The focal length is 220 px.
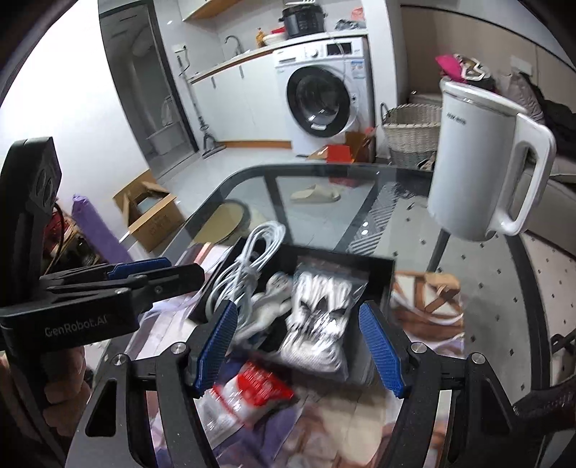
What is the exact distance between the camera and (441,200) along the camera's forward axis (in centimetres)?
29.1

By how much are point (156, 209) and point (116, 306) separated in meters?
1.173

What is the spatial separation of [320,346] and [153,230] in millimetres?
1274

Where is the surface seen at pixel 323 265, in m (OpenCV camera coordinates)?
(0.026, 0.017, 0.232)

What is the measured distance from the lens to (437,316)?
0.212 metres

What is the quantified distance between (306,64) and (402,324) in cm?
137.3

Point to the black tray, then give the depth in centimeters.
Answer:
[378,268], 20.7 centimeters

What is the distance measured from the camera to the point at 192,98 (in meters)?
1.677

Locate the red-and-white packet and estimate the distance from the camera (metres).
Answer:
(248, 396), 0.175 metres

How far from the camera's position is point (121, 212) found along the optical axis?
111.1 centimetres

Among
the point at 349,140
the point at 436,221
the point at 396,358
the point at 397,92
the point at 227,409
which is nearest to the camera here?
the point at 396,358

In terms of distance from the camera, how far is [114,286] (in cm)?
8.6

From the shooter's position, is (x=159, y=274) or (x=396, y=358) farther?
(x=159, y=274)

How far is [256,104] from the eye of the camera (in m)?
1.475

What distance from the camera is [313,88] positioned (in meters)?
1.090

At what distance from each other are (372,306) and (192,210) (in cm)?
146.6

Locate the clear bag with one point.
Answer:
(320,317)

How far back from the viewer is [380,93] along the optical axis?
0.925m

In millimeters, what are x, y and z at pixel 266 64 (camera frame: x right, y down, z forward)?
(-229, -1304, 1143)

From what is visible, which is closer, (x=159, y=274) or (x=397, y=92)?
(x=159, y=274)
